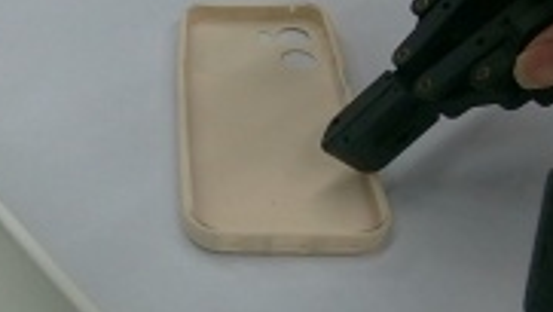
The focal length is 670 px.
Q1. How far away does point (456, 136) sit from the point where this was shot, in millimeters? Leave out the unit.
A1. 327

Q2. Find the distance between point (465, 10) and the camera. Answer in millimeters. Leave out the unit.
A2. 260

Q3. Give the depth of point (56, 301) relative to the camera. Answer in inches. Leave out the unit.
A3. 5.3

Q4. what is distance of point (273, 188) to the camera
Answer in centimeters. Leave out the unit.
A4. 28.6

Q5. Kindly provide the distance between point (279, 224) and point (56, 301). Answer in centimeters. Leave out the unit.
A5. 14.4

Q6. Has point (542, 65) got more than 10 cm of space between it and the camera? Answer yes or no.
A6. Yes

